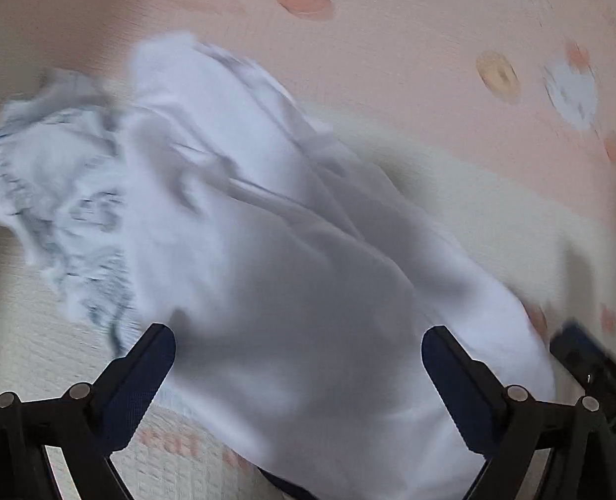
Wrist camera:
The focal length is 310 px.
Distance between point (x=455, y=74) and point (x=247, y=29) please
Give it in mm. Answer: 246 mm
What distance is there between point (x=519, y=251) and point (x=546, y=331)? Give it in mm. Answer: 82 mm
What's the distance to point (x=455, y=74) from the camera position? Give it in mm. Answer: 289 mm
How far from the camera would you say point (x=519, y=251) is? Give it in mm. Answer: 232 mm
